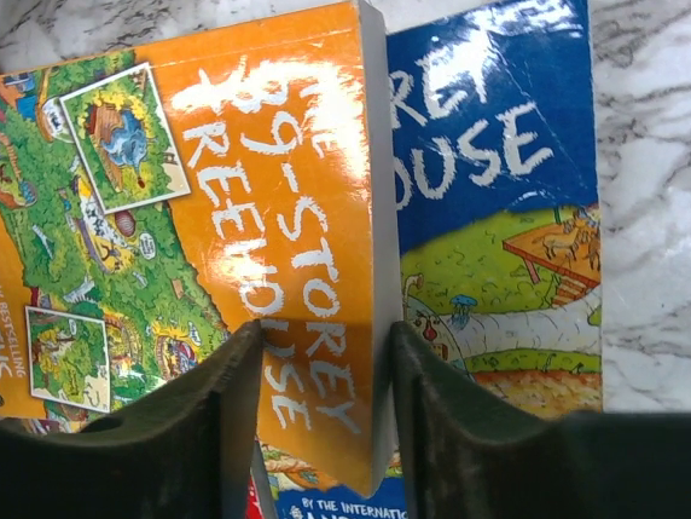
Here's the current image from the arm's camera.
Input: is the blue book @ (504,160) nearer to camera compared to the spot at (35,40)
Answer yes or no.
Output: yes
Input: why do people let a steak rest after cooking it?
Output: resting helps the meat hold on to its juices when you cut it.
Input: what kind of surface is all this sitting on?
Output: a white and grey marbled surface
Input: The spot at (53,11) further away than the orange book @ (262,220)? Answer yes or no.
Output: yes
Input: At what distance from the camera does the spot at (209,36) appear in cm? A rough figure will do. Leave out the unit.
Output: 12
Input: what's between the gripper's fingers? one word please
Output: book
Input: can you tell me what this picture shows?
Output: a dark gripper is around the spine of an orange treehouse book, with a blue-covered book lying underneath on a marbled surface.
